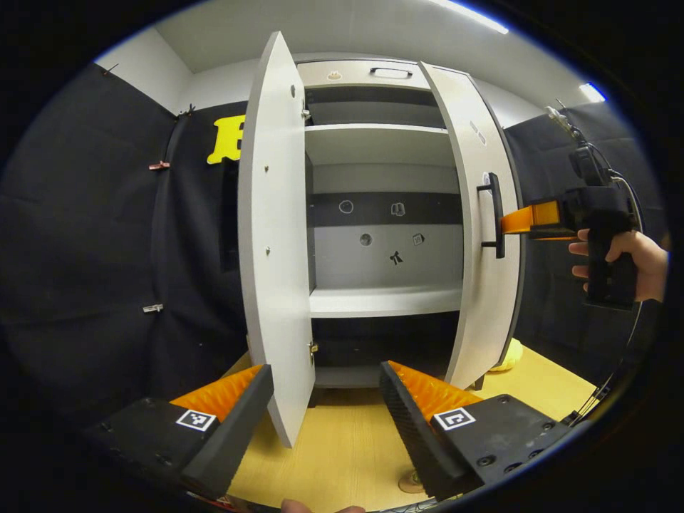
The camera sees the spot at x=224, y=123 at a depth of 82.1 cm.
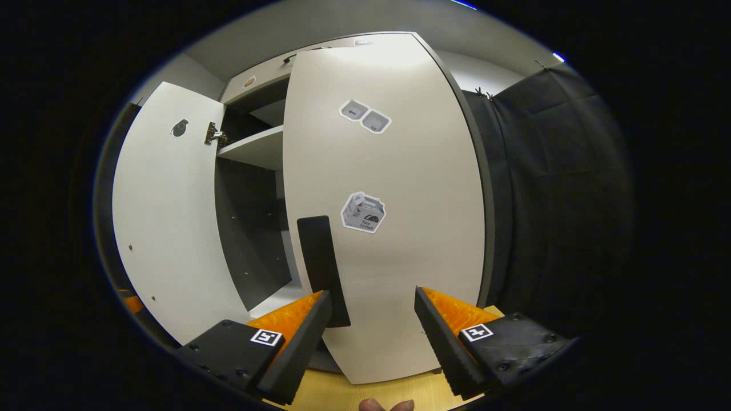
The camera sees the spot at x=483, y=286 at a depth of 22.3 cm.
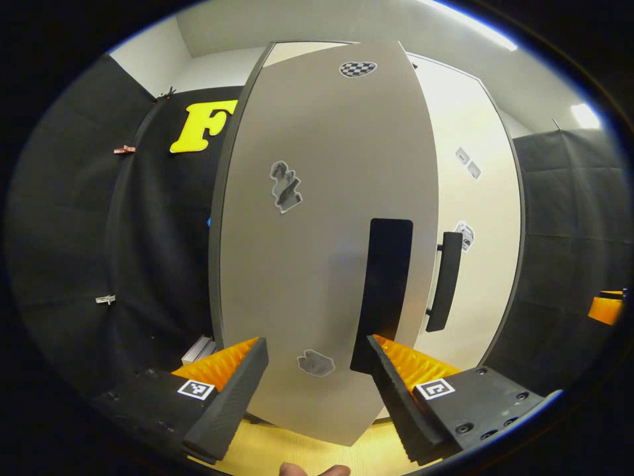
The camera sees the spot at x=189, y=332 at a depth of 69.4 cm.
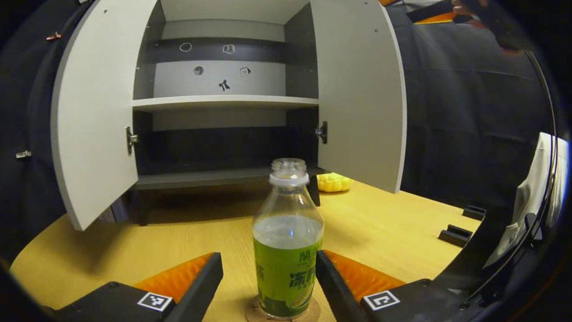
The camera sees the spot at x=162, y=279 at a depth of 8.2 cm.
